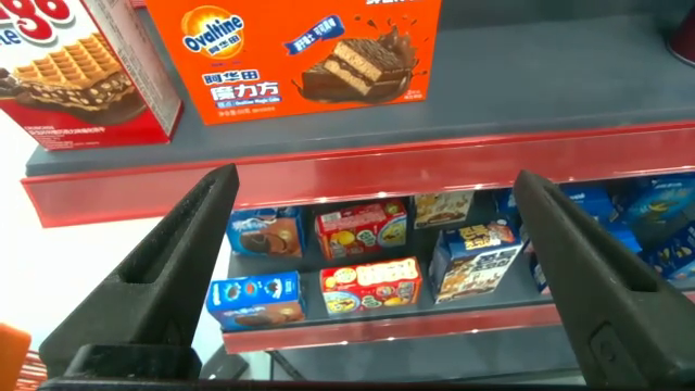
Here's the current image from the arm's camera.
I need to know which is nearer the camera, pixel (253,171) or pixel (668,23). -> pixel (253,171)
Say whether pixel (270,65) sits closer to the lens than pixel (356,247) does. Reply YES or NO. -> YES.
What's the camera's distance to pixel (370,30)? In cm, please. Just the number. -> 21.7
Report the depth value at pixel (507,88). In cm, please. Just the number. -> 27.1
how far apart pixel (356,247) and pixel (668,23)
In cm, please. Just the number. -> 45.9
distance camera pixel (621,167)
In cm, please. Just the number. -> 25.9
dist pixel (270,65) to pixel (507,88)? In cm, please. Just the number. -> 17.8
